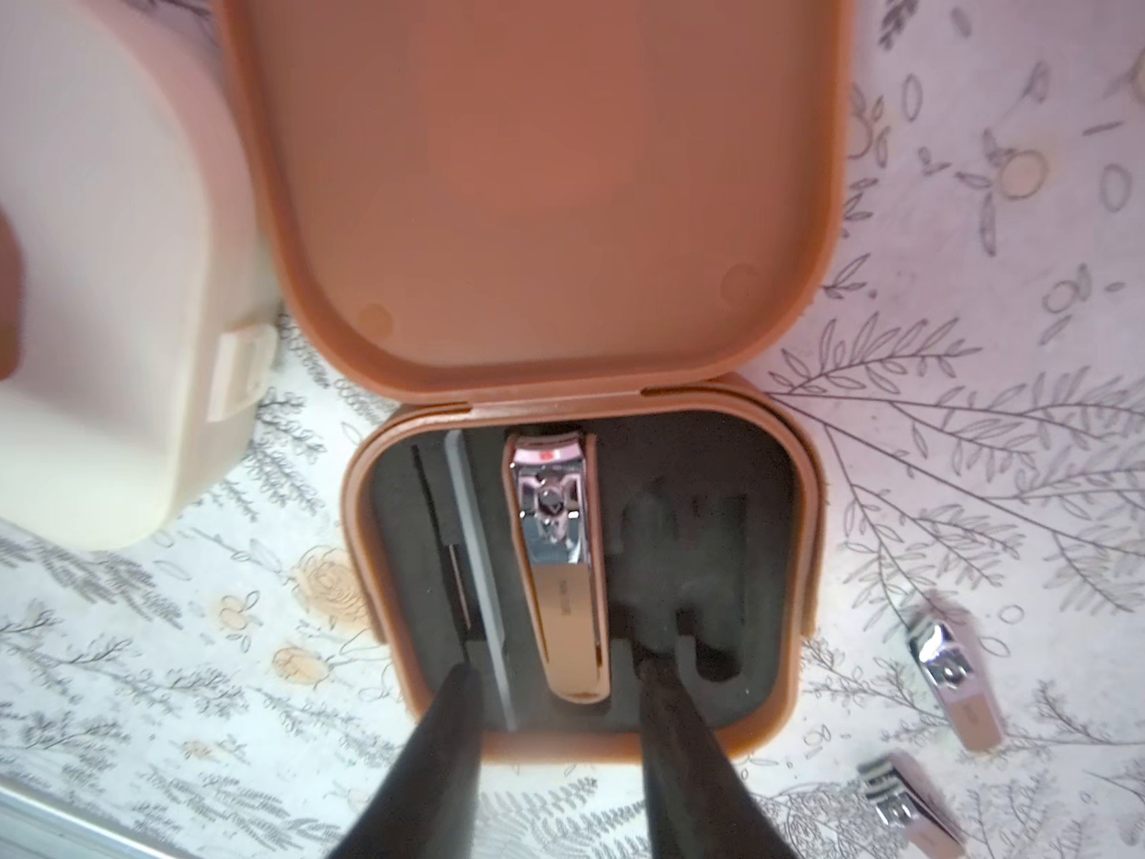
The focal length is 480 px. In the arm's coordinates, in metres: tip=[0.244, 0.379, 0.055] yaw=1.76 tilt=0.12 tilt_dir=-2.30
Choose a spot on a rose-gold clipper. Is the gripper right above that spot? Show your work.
Rose-gold clipper: at (558, 565)
Where the gripper would land: (568, 611)
Gap right in the image ≈ -0.003 m
Gap up in the image ≈ 0.013 m
Image right, in the arm's axes = (cos(yaw), sin(yaw)) = (cos(1.76), sin(1.76)) = (-0.188, 0.982)
Image up, in the arm's axes = (-sin(yaw), cos(yaw)) = (-0.982, -0.188)
Move = gap right * image right + gap up * image up = -0.003 * (-0.188, 0.982) + 0.013 * (-0.982, -0.188) = (-0.012, -0.005) m
Goal = tip + move = (0.244, 0.379) + (-0.012, -0.005) = (0.232, 0.374) m
Distance to move = sqrt((-0.012)^2 + (-0.005)^2) = 0.013 m
Lined up (within 0.02 m)? 0.013 < 0.02, so yes
